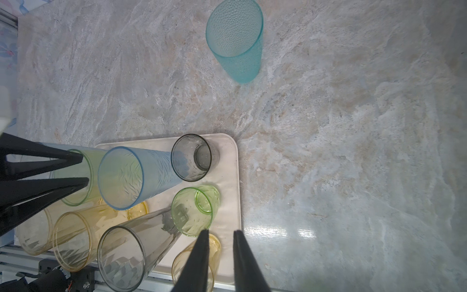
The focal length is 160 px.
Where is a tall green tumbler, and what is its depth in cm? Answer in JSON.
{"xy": [234, 27], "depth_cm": 22.4}
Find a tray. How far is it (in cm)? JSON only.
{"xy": [222, 177], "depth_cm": 33.4}
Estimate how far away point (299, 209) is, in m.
0.296
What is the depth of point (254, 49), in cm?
22.4
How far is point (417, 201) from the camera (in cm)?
25.1
